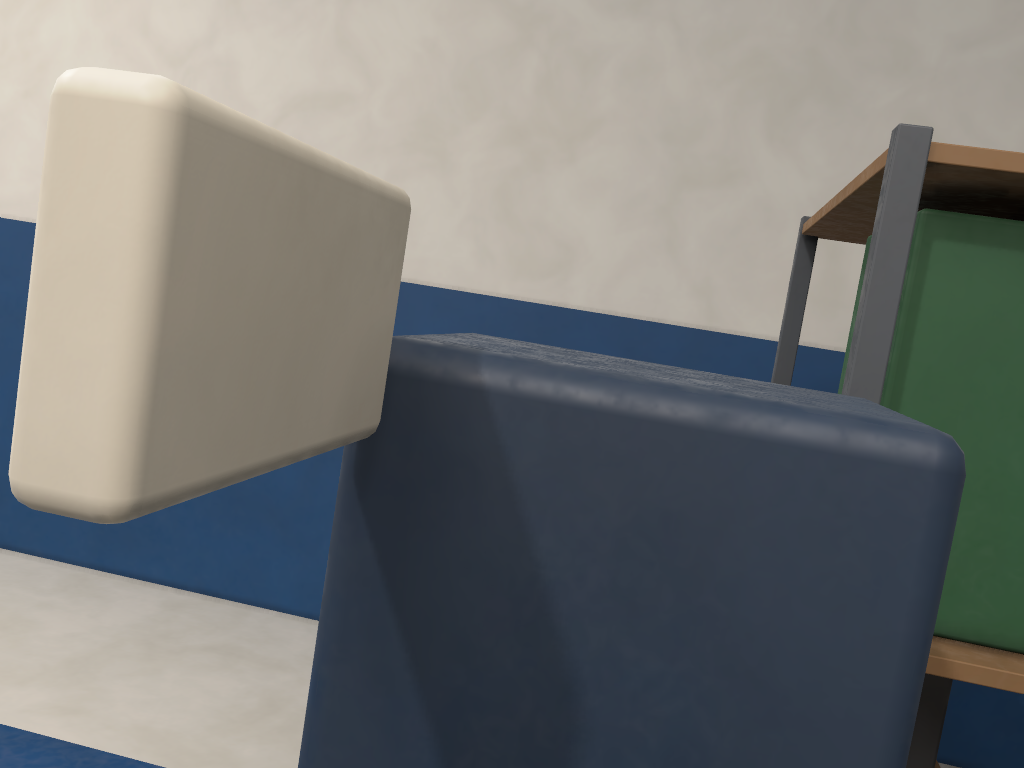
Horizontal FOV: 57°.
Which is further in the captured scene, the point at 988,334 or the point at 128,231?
the point at 988,334

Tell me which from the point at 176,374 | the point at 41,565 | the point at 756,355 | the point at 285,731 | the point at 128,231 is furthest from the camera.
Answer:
the point at 41,565

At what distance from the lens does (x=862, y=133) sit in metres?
3.806

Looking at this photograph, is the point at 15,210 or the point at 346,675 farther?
the point at 15,210

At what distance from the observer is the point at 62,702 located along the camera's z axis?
3.246m

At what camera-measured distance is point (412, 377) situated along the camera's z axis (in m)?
0.995

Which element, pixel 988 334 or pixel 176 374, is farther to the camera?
pixel 988 334

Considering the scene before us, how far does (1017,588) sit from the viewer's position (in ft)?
4.880

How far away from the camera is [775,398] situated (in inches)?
39.10

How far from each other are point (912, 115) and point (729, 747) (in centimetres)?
344.3

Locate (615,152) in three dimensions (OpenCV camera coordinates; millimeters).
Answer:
(437, -977, 3992)

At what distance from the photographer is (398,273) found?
909 millimetres

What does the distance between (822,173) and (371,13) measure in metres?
2.053

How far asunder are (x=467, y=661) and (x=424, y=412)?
268 millimetres

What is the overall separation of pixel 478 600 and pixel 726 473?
0.290 meters

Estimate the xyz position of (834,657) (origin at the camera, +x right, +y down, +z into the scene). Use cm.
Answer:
(31.8, 26.9, 93.2)

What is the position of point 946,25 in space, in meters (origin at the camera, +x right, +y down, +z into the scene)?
(1.710, -1.411, 3.724)

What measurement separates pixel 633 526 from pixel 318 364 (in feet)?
1.258

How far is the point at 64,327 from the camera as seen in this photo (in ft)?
1.670

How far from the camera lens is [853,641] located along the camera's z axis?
3.043ft

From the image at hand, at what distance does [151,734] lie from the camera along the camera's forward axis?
3.129 metres

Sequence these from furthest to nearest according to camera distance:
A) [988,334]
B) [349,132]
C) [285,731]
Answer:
[349,132] → [285,731] → [988,334]

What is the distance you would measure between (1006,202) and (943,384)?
0.367 meters
